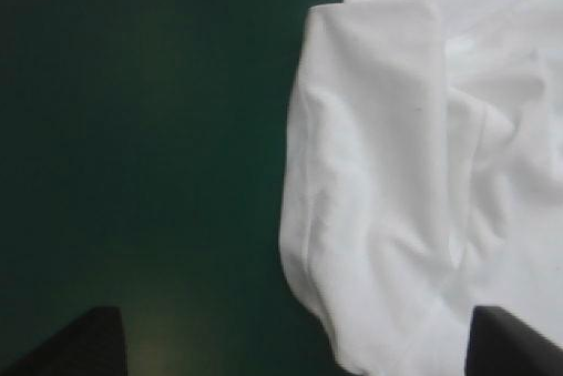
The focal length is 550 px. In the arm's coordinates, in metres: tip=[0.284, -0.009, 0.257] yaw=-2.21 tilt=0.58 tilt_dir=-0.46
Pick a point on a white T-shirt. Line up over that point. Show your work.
White T-shirt: at (470, 128)
Going straight down, the gripper lands at: (335, 328)
Offset right in the image ≈ 0.075 m
Offset up in the image ≈ 0.102 m
Image right, in the arm's axes = (cos(yaw), sin(yaw)) = (cos(-2.21), sin(-2.21)) = (-0.597, -0.803)
Image up, in the arm's axes = (-sin(yaw), cos(yaw)) = (0.803, -0.597)
Move = offset right × image right + offset up × image up = 0.075 × (-0.597, -0.803) + 0.102 × (0.803, -0.597) = (0.037, -0.121) m
New position = tip + move = (0.284, -0.009) + (0.037, -0.121) = (0.321, -0.130) m
Length of the move = √(0.037² + (-0.121)²) = 0.127 m
Lined up before moving (within 0.02 m)? 0.127 ≥ 0.02, so no
